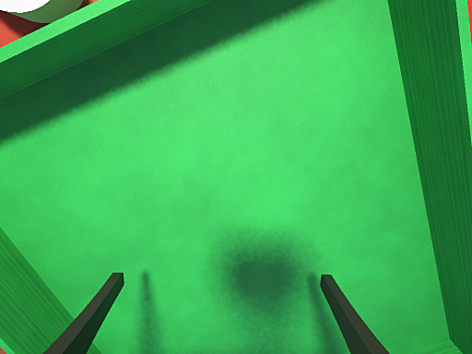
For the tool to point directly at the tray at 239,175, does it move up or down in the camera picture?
up
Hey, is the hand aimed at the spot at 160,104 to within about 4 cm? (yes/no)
no
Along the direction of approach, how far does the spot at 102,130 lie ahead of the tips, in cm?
3
